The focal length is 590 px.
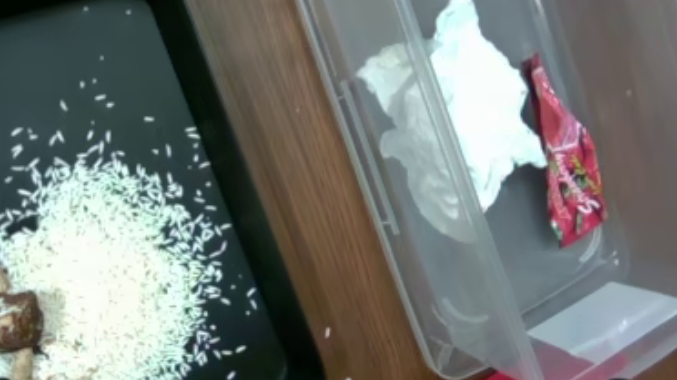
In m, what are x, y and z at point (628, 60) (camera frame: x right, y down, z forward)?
(0.191, -0.085, 0.397)

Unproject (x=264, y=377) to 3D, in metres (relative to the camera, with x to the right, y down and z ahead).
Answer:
(-0.045, 0.113, 0.353)

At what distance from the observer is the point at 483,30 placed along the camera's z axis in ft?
1.391

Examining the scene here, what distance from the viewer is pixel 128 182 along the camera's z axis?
325mm

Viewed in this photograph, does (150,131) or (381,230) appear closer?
(150,131)

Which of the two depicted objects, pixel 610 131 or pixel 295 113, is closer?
pixel 295 113

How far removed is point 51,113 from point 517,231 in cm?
31.3

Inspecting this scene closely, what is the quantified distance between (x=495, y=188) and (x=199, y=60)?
0.201m

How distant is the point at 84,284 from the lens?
31.3cm

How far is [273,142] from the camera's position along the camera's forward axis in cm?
36.2

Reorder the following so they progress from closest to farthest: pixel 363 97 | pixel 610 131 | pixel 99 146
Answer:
pixel 99 146 → pixel 363 97 → pixel 610 131

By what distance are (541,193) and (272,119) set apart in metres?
0.207

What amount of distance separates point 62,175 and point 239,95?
0.110 meters

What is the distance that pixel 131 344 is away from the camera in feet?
1.054

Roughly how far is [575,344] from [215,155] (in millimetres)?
243

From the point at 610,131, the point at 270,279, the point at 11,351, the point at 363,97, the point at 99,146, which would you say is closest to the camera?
the point at 11,351

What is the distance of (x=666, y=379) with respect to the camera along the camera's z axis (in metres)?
0.484

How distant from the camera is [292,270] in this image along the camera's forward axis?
36.3cm

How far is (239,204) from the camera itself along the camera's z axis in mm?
343

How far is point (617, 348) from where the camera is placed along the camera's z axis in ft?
1.113

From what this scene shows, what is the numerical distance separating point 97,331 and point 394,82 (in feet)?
0.729

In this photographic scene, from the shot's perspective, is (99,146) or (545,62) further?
(545,62)

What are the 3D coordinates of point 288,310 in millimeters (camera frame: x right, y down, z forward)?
(-30, 71, 348)
